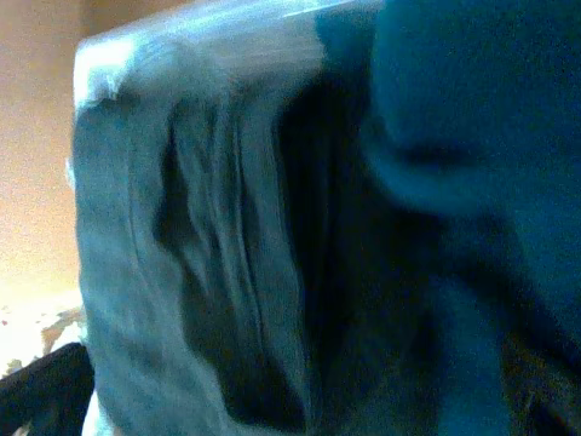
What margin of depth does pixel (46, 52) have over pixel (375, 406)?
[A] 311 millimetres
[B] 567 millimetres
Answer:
[B] 567 millimetres
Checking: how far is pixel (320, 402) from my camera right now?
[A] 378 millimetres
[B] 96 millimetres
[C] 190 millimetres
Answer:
[B] 96 millimetres
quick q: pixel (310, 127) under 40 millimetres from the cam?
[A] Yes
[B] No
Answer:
[B] No
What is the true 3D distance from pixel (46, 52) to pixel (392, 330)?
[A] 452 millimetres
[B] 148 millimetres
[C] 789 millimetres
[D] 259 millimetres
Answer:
[C] 789 millimetres
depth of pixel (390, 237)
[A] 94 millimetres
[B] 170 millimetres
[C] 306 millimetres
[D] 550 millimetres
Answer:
[A] 94 millimetres
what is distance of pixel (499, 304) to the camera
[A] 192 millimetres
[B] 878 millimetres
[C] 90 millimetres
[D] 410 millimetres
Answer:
[C] 90 millimetres
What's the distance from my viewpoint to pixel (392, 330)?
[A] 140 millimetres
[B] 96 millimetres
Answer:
[B] 96 millimetres
